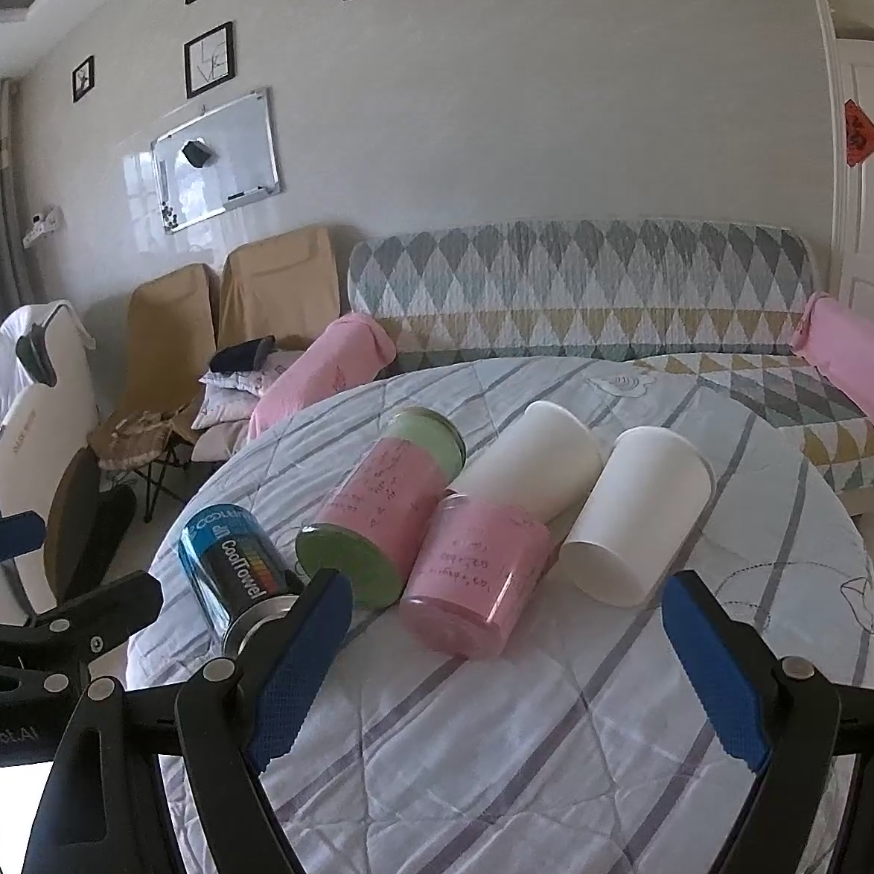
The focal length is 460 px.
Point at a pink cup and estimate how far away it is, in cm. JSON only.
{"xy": [482, 562], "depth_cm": 21.3}
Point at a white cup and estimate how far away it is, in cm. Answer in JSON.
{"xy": [647, 502], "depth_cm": 23.1}
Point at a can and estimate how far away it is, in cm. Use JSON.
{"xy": [234, 565], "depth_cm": 20.7}
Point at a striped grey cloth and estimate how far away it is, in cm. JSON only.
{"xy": [569, 773], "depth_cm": 16.3}
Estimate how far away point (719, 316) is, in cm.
130.6
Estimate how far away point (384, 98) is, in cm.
113.5
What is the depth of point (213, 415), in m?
1.227
